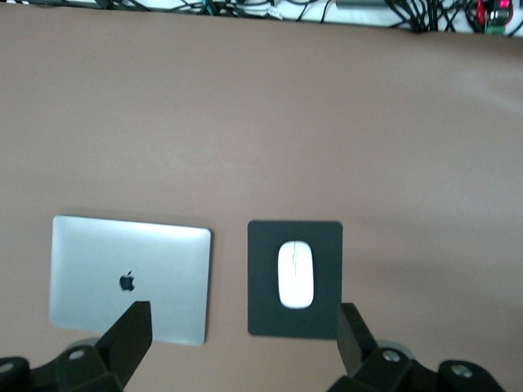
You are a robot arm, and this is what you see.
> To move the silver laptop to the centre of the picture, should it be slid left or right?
right
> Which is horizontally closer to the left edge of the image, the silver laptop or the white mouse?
the silver laptop
